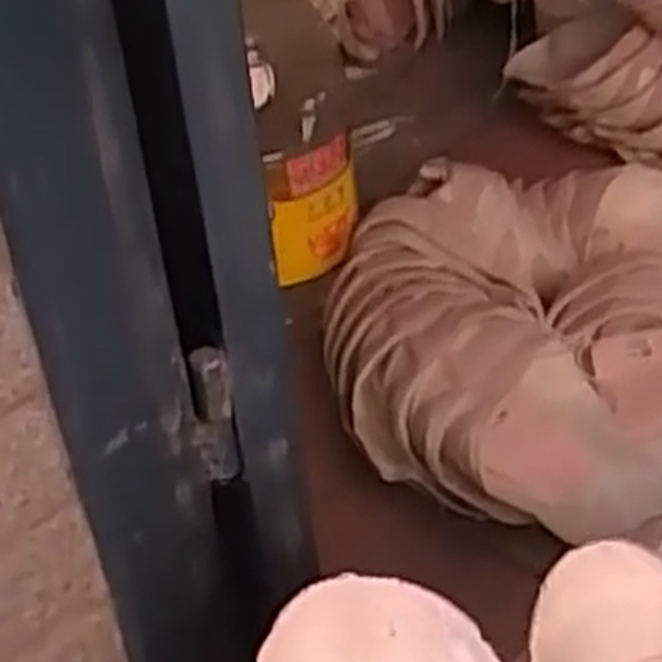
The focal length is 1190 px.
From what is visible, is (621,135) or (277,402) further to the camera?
(621,135)

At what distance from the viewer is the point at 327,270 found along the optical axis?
121.0 centimetres

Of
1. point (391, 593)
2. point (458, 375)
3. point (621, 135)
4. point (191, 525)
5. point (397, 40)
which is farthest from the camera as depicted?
point (397, 40)

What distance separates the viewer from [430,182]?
128.9 cm

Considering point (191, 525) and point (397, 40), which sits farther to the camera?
point (397, 40)

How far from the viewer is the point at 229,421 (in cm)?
61.3

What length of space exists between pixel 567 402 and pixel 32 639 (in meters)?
0.625

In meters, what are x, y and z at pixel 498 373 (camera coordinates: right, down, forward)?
(0.139, 0.036, 0.986)

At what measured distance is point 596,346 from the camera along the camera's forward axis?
3.650 feet

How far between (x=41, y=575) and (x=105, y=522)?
39mm

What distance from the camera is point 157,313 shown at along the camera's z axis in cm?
55.0

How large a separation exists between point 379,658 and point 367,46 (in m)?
1.506

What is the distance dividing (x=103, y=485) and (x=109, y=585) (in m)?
0.066

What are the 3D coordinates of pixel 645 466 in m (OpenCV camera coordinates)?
(0.273, 0.118, 1.023)

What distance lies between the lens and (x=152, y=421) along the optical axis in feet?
1.845

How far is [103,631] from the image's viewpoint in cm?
61.7

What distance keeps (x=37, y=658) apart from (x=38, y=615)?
0.024 metres

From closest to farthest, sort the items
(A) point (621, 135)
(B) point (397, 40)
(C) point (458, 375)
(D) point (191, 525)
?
(D) point (191, 525) < (C) point (458, 375) < (A) point (621, 135) < (B) point (397, 40)

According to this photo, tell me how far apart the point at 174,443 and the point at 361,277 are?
1.847ft

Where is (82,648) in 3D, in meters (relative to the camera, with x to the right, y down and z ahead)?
(-0.125, 0.161, 0.601)

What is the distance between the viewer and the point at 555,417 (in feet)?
3.470

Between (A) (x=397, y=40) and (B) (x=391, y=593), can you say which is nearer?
(B) (x=391, y=593)

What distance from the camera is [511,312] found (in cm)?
106.8
